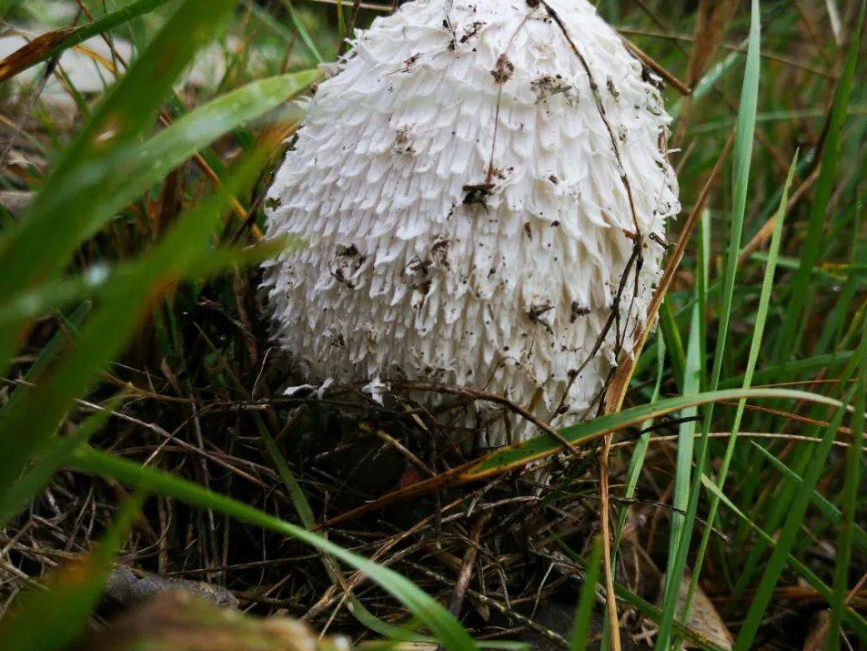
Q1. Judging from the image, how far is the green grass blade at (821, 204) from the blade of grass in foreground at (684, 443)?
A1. That's roughly 5.8cm.

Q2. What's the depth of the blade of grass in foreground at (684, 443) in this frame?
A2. Somewhere near 19.2cm.

